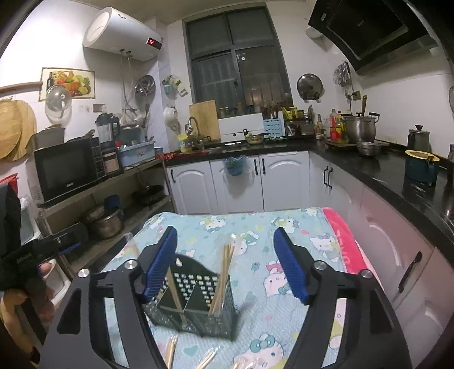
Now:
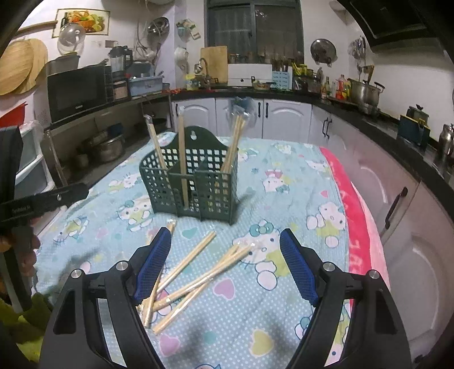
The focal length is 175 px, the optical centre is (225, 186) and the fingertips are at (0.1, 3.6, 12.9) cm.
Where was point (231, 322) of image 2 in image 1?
out of view
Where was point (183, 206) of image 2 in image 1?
[182, 324]
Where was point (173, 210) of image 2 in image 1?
[173, 326]
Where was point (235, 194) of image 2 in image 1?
[234, 306]
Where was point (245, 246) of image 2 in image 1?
[246, 363]
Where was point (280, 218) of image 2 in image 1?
[282, 329]
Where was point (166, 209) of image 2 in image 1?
[165, 324]
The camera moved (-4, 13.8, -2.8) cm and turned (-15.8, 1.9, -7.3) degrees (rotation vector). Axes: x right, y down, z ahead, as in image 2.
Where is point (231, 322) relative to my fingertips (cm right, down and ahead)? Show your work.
Same point in image 1: out of view, so can't triangulate
Depth by eye ≈ 16.8 cm
Right of the camera ≈ 0.8 cm
Down from the camera ≈ 16.9 cm
From the fingertips = (right, down, depth) - fingertips = (0.8, 16.9, 16.8) - (0.1, 3.6, 12.9) = (0.7, 13.3, 3.9) cm
Is that point where the fingertips would close? no
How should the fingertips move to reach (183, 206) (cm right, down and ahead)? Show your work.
Same point in image 1: (182, 324)
Lens distortion: too large to triangulate
Depth by eye ≈ 33.3 cm
Right of the camera ≈ -8.1 cm
Down from the camera ≈ 4.0 cm
From the fingertips = (right, down, depth) - fingertips = (-8.1, 4.0, 33.3) - (0.1, 3.6, 12.9) = (-8.2, 0.4, 20.4) cm
Is that point where the fingertips would close? no
